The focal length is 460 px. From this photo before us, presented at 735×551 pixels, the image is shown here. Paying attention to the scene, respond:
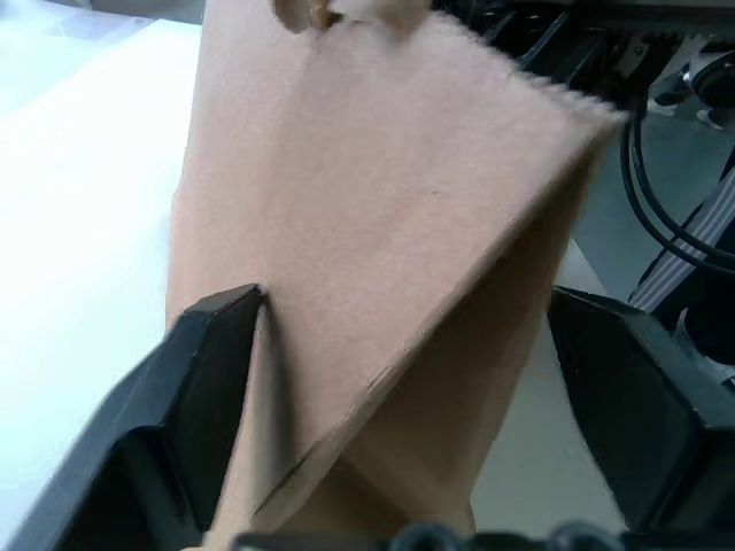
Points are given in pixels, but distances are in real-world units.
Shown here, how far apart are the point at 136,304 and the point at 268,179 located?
0.378ft

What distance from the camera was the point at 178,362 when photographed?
67mm

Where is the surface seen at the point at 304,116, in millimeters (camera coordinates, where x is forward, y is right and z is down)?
(93, -13, -33)

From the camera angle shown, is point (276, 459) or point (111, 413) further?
point (276, 459)

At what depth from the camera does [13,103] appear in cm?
30.5

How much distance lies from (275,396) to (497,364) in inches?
1.70

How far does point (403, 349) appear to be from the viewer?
0.07m

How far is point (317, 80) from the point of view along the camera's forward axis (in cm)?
9.1

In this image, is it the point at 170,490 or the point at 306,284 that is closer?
the point at 170,490

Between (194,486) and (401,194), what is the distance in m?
0.06

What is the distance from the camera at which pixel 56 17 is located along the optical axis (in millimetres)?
484

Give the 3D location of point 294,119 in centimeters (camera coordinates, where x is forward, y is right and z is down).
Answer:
(9.6, -1.5, -3.3)

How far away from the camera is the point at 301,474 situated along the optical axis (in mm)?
79

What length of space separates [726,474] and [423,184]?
0.06 meters

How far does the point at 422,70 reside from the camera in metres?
0.07

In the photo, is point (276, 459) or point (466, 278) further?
point (276, 459)

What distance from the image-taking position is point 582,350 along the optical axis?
0.272 ft

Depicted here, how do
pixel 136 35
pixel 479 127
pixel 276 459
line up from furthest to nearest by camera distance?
pixel 136 35 > pixel 276 459 > pixel 479 127

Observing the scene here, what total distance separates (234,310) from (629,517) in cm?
7.4

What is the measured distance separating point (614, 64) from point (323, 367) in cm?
10.9

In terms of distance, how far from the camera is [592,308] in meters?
0.08

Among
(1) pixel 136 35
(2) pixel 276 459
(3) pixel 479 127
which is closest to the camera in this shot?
(3) pixel 479 127

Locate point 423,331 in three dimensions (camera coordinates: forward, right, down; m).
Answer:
(0.065, 0.008, 0.008)
